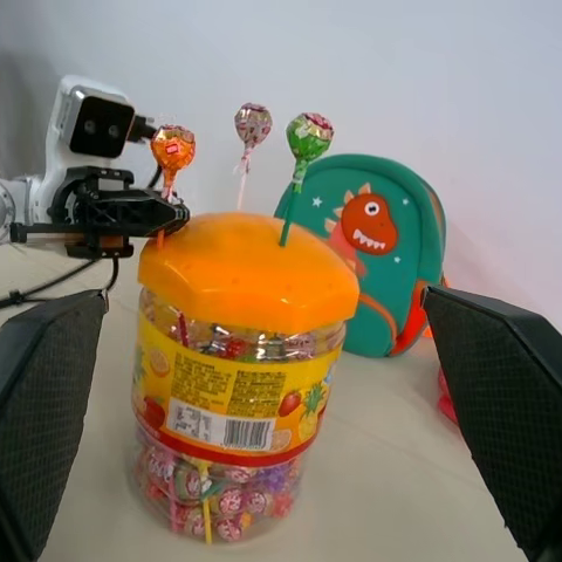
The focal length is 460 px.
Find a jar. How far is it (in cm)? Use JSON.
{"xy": [245, 313], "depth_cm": 25.5}
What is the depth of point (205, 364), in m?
0.266
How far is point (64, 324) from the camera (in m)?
0.080
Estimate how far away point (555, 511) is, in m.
0.062
